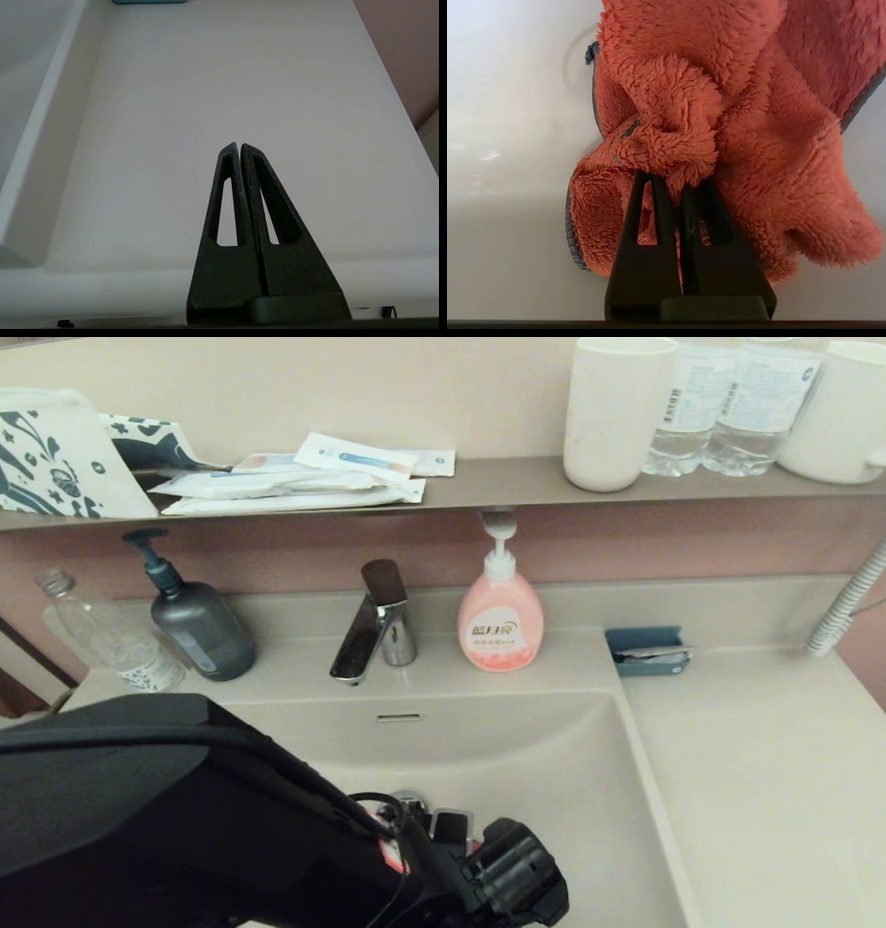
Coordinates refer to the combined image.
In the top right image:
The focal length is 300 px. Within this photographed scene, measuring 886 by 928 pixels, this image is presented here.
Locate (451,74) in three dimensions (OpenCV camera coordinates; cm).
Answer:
(-10.7, -4.5, 14.0)

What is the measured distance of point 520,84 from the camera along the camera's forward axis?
143 mm

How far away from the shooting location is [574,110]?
0.147 metres

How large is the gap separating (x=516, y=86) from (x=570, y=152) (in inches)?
1.66

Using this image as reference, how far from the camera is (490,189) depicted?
6.07 inches

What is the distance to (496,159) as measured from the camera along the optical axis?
15.1 cm

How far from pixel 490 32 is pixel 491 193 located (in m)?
0.082

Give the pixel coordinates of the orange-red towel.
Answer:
[751,114]

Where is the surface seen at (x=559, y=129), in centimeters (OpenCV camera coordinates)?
(-5.5, -1.8, 14.9)

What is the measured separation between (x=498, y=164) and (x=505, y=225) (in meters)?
0.035

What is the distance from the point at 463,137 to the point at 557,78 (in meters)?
0.059

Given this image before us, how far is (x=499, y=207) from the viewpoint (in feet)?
0.521

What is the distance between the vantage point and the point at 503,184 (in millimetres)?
154

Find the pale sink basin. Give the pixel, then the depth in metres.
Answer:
(464, 137), 0.148 metres

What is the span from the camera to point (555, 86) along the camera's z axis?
145mm
